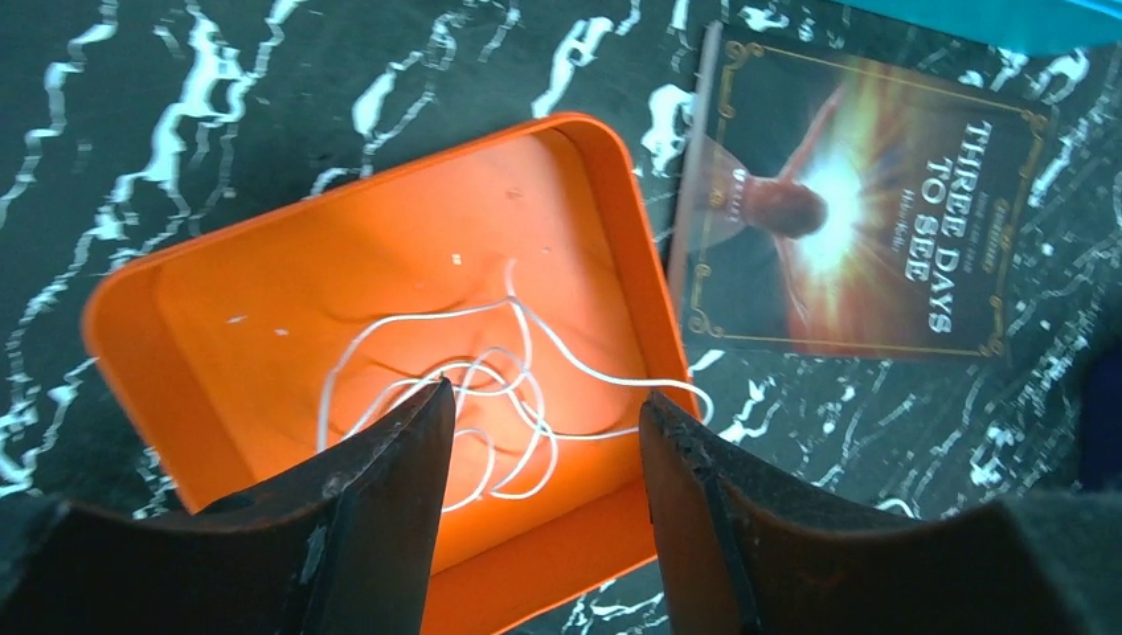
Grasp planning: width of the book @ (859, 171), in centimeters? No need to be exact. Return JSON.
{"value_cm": 14}
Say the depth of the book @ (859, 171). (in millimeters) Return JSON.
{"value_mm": 281}
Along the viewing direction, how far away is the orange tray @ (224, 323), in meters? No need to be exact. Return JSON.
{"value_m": 0.23}
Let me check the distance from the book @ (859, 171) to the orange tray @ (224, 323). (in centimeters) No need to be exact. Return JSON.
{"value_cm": 30}
